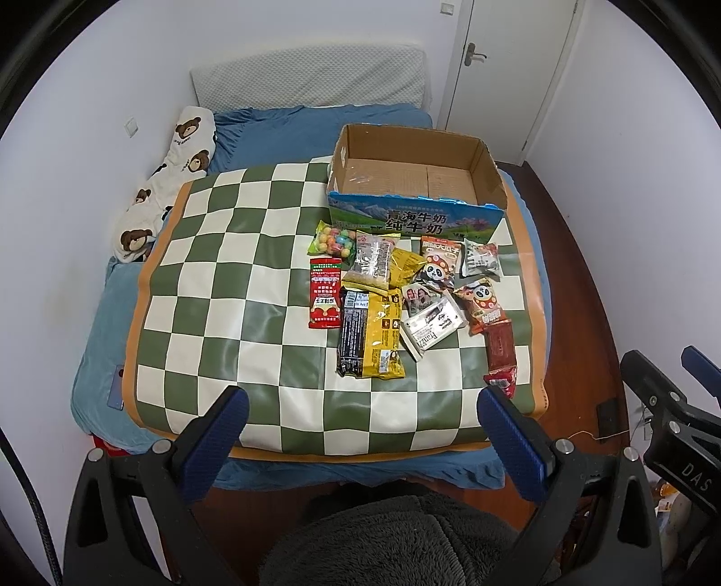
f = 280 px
- Now find how far the blue bed seen at column 316, row 122 is from the empty open cardboard box seen at column 415, row 180. I need it in cm. A rough figure will do. Leave out the unit.
= 110
- Now find how far the dark red packet seen at column 500, row 352 is from the point at column 154, row 350. I need it in cm. A rough figure will do. Leave out the unit.
= 68
- Now find how far the bear-print pillow seen at column 167, row 180 is from the point at column 328, row 75. I need it in cm. A rough figure will do. Leave out the unit.
= 111
- Now find how far the green-and-white checked mat seen at column 216, row 289 is from the point at column 383, row 135. I need it in cm. A rough figure will do. Leave out the unit.
= 49
- Now find how far the yellow packet seen at column 383, row 336 is from the white wafer pack seen at column 433, row 326. I need it in cm. A rough figure will do. Leave out the unit.
= 9
